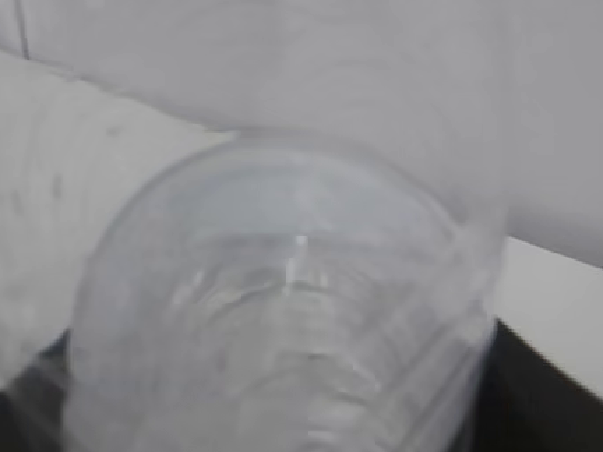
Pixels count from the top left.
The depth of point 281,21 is 35.7 cm.
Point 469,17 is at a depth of 32.2 cm.
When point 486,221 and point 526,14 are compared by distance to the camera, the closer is point 526,14.
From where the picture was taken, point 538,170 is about 36.1 cm away.
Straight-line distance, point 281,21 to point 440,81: 9.0 cm.
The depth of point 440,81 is 34.3 cm.
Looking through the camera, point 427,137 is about 35.7 cm away.
